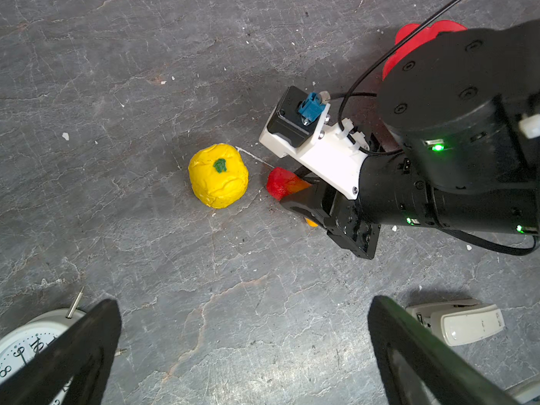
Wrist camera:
In standard image coordinates, where y grows downward, which of the white alarm clock or the round bumpy yellow plastic fruit seen at (219, 173) has the larger y value?
Answer:
the white alarm clock
If x runs from the photo's left edge rightward, is the round bumpy yellow plastic fruit seen at (219, 173)'s x minus the white alarm clock's x positive?
Answer:
yes
Suppose the white alarm clock is rotated so it points at the round bumpy yellow plastic fruit seen at (219, 173). Does it then point left or right in the camera's view?
Answer:
right
Scanning the photo from top to bottom, do you reach the round bumpy yellow plastic fruit seen at (219, 173) after the white alarm clock?
Answer:
no
